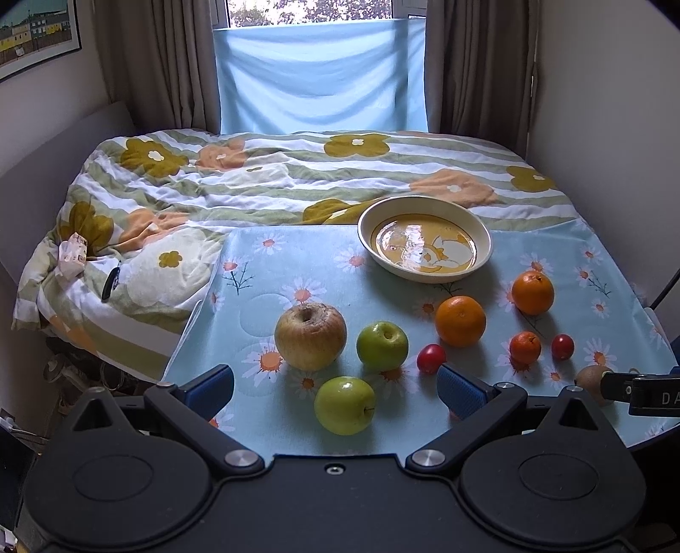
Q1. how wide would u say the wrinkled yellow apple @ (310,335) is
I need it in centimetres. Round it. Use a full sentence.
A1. The width across the wrinkled yellow apple @ (310,335) works out to 7 centimetres.

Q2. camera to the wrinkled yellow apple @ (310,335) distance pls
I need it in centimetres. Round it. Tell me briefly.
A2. The wrinkled yellow apple @ (310,335) sits 30 centimetres from the camera.

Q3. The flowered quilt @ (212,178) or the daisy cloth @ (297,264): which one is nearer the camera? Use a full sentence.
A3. Checking the flowered quilt @ (212,178) against the daisy cloth @ (297,264), the one with less depth is the daisy cloth.

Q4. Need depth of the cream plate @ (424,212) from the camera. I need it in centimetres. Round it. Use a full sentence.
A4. Along the camera's viewing axis, the cream plate @ (424,212) is 51 centimetres out.

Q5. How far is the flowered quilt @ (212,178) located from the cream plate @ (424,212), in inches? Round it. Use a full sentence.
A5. Between the flowered quilt @ (212,178) and the cream plate @ (424,212), the distance is 36 inches.

